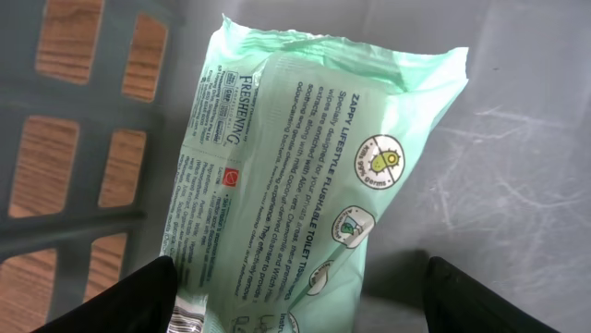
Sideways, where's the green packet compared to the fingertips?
0.7 centimeters right
